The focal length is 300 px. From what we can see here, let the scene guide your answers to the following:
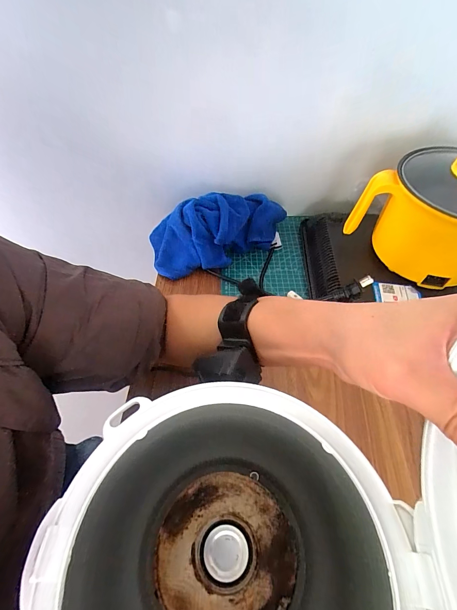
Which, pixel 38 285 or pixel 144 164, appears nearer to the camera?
pixel 38 285

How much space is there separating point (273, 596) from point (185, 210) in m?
0.469

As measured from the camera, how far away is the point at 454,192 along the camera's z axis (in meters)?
0.465

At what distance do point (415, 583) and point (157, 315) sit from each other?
0.286m

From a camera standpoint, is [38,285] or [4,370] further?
[38,285]

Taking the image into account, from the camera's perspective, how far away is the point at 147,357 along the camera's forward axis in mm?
322

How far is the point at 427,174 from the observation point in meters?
0.444

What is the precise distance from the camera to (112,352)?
0.980 ft

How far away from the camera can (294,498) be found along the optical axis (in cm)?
27.1

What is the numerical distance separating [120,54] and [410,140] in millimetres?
415

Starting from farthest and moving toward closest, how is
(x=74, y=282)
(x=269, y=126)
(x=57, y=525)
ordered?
1. (x=269, y=126)
2. (x=74, y=282)
3. (x=57, y=525)

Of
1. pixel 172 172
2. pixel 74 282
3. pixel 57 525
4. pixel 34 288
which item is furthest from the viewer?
pixel 172 172

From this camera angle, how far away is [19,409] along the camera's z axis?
0.751 feet

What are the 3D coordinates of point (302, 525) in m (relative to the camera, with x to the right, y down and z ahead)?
(0.063, 0.190, 0.262)

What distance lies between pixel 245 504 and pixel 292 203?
1.718ft

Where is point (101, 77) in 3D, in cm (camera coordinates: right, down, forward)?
(-16.7, -29.8, 39.9)

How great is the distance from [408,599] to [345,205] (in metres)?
0.592

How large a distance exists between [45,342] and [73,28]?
0.367m

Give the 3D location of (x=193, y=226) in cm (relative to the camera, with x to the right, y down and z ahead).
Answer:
(-5.7, -12.8, 49.8)

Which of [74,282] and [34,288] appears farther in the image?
[74,282]

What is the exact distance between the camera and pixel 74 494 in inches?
7.25

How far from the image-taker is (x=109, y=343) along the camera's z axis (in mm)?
293

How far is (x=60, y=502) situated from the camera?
181 millimetres
